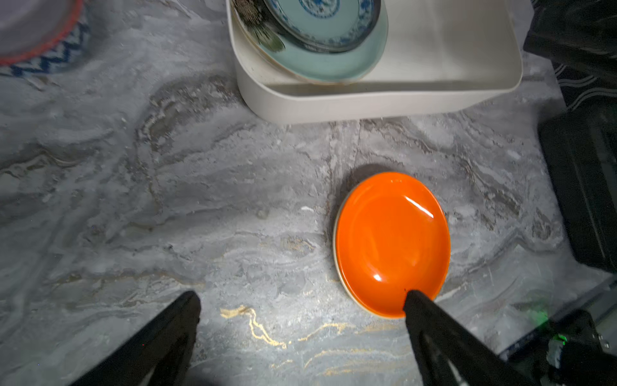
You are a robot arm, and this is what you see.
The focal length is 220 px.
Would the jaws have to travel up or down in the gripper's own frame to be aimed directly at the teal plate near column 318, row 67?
Up.

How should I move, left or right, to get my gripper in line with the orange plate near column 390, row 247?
Right.

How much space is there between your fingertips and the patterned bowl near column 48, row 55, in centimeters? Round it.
24 cm.

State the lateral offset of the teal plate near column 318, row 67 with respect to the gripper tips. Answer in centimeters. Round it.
Right: 2 cm.

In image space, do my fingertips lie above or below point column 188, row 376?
Above.

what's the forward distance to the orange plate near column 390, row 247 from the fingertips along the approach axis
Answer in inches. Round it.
6 in.

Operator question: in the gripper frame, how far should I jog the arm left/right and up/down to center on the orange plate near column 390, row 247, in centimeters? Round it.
Right: 11 cm, down: 10 cm.

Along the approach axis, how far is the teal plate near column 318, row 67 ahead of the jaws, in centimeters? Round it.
22 cm.

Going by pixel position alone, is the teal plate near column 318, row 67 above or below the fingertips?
Above.

